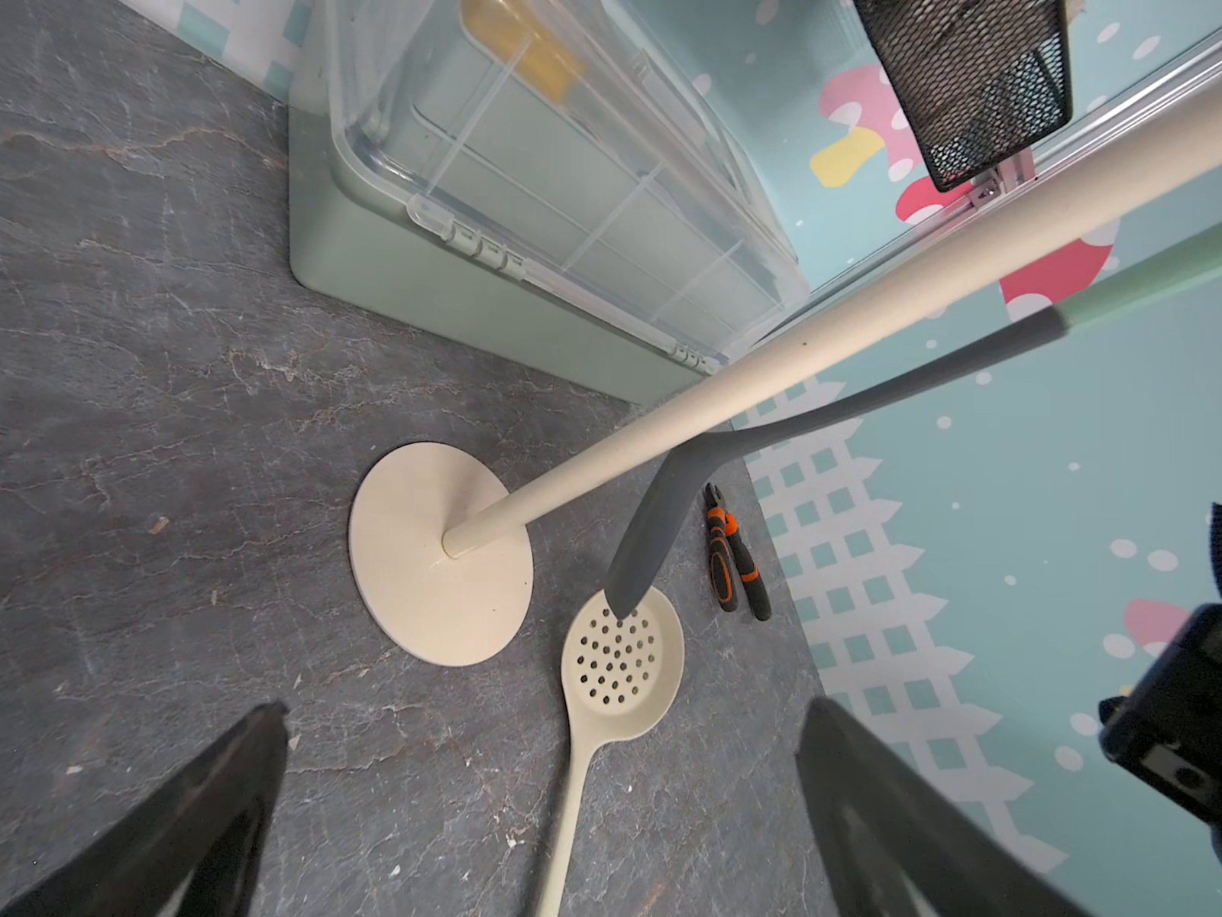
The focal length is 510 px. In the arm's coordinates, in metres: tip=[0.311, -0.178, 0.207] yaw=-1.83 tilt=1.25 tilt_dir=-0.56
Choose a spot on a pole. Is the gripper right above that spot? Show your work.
Pole: pixel (920, 288)
Where the gripper would land: (230, 813)
Offset right in the image ~ 0.082 m
Offset up in the image ~ 0.114 m
Image right, in the arm's axes = (cos(yaw), sin(yaw)) = (cos(-1.83), sin(-1.83)) = (-0.256, -0.967)
Image up, in the arm's axes = (-sin(yaw), cos(yaw)) = (0.967, -0.256)
Move = offset right * image right + offset up * image up = 0.082 * (-0.256, -0.967) + 0.114 * (0.967, -0.256) = (0.089, -0.108) m
New position = tip + move = (0.311, -0.178) + (0.089, -0.108) = (0.400, -0.286) m
Distance to move = sqrt(0.089**2 + (-0.108)**2) = 0.140 m
Lined up (within 0.02 m)? 0.140 >= 0.02, so no
